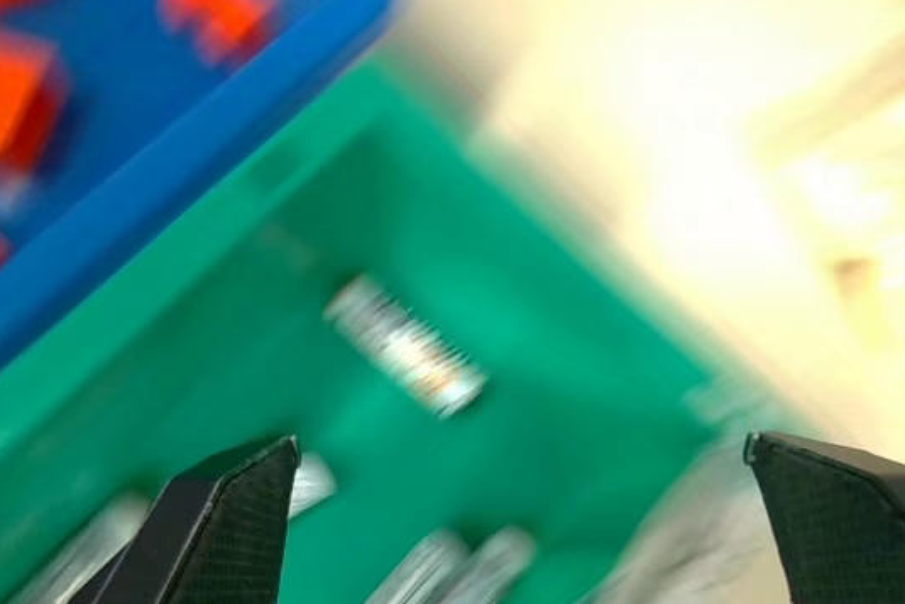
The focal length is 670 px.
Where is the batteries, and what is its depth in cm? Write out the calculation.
Location: (403, 349)
Edges: (339, 293), (469, 403)
Size in the image = √((469 − 339)² + (403 − 293)²) = 170 px
Physical size ≈ 5.3 cm
Distance = focal length × physical size / size in the image = 670 × 5.3 / 170 = 20.9 cm
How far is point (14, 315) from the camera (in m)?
0.124
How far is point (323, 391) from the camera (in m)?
0.204
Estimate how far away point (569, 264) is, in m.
0.149
